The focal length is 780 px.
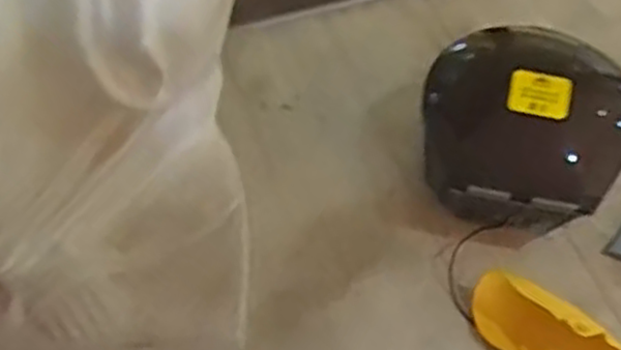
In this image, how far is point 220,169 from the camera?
3.691 ft

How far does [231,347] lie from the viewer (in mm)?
1038

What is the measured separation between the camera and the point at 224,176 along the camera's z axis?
113.0cm

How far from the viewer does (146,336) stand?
1004mm

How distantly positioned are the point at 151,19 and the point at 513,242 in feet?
2.14

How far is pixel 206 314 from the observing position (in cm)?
102.4

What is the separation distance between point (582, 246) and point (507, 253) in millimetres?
120

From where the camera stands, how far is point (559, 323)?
103.0cm

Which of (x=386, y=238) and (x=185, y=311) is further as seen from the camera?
(x=386, y=238)

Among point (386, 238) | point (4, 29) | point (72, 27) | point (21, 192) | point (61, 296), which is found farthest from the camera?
point (386, 238)

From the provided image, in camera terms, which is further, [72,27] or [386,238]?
[386,238]

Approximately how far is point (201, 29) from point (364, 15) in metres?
0.69

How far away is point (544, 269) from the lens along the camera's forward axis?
3.701ft

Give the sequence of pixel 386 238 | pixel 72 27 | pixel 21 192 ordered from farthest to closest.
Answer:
1. pixel 386 238
2. pixel 21 192
3. pixel 72 27

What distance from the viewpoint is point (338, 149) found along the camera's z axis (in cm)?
132.5

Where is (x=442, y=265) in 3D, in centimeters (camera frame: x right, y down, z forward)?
(19.2, 13.2, 112.4)

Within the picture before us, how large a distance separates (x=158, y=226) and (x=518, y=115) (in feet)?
1.71

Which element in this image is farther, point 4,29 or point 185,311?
point 185,311

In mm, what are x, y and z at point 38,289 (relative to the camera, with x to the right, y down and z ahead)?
(-346, 146, 990)

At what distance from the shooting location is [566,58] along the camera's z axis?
1.28 metres

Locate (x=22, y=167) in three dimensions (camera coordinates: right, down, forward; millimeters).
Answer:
(-304, -8, 826)

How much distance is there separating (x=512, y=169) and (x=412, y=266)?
200 mm

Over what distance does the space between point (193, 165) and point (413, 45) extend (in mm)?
523
